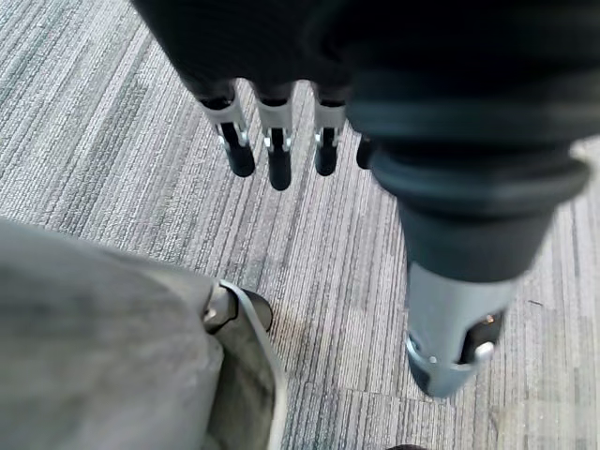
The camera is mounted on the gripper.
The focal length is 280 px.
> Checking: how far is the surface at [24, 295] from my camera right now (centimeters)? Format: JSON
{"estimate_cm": 6.7}
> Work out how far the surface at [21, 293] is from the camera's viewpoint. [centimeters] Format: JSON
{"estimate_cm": 6.7}
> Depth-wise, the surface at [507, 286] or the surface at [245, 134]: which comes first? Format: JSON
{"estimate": "surface at [507, 286]"}
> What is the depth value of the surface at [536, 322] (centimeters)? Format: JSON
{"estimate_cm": 48.0}
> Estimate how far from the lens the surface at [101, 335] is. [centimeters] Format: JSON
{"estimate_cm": 7.5}
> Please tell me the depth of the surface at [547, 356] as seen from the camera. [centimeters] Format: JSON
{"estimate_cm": 46.9}
